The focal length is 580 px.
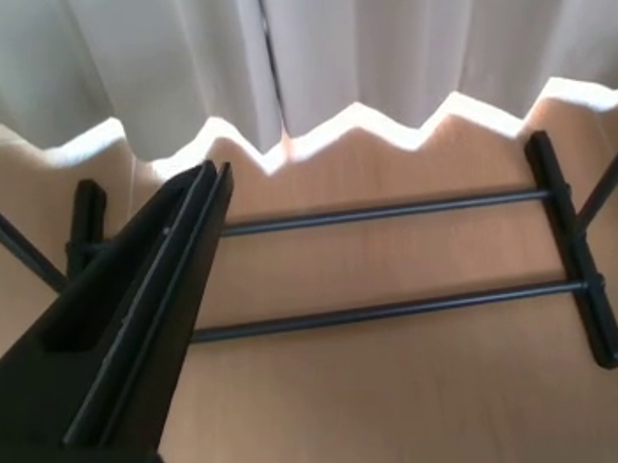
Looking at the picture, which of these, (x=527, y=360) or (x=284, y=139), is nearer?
(x=527, y=360)

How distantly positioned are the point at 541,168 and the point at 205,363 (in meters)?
0.619

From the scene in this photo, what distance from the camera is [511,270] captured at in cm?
86.6

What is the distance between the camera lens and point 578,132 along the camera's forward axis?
99.1 centimetres

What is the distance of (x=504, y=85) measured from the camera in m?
0.955

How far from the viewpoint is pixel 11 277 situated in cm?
94.6

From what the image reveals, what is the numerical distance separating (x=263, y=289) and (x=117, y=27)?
41.5 centimetres

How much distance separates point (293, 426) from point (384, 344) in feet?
0.551

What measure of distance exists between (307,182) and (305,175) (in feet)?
0.053

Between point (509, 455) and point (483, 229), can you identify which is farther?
point (483, 229)

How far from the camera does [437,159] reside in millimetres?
987

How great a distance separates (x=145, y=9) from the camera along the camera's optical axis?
2.535 ft

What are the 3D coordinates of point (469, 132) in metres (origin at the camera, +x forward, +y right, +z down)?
(1.008, 0.291, -0.180)

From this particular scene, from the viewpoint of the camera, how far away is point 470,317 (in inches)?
32.97

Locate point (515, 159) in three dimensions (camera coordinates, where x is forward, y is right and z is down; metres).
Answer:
(0.973, 0.364, -0.128)

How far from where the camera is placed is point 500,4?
2.700 feet

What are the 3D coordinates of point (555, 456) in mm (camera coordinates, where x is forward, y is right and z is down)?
(730, 324, 298)

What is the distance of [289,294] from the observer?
2.891ft

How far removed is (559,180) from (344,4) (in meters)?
0.447

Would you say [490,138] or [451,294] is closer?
[451,294]

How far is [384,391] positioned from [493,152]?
46.4cm
